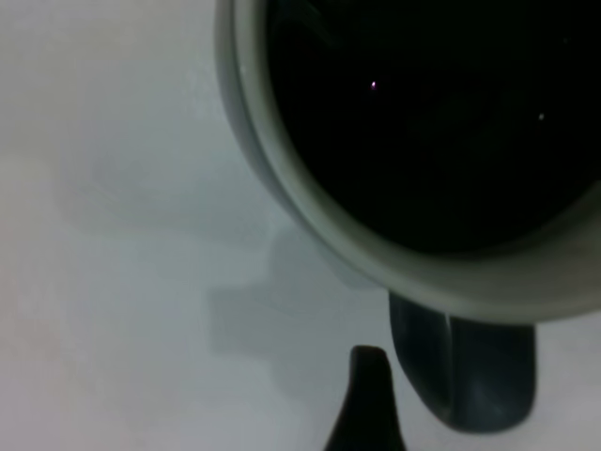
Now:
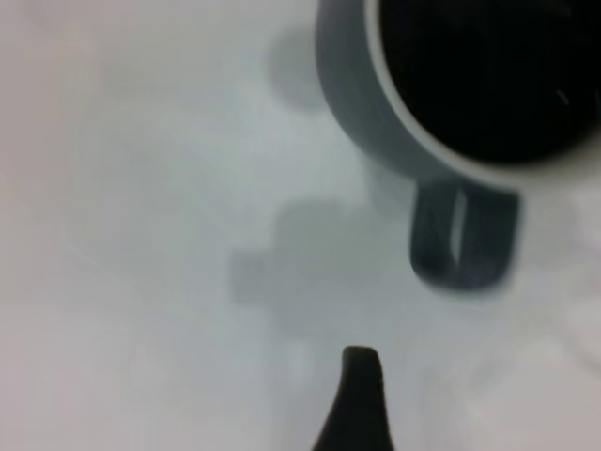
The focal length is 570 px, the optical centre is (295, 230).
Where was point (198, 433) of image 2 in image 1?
out of view
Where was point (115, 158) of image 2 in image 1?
out of view
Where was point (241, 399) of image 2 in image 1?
out of view
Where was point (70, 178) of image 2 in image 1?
out of view
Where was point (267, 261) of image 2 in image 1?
out of view
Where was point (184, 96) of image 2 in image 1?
out of view
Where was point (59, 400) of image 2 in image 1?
out of view
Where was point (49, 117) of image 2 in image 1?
out of view
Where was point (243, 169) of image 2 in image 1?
out of view
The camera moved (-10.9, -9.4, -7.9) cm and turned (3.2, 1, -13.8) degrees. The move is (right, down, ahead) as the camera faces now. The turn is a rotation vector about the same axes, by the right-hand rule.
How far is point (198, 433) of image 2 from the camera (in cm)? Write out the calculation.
Same point in image 1: out of view, so can't triangulate
Depth: about 26.1 cm
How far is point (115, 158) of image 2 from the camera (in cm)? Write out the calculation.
Same point in image 1: out of view, so can't triangulate
Depth: about 22.8 cm
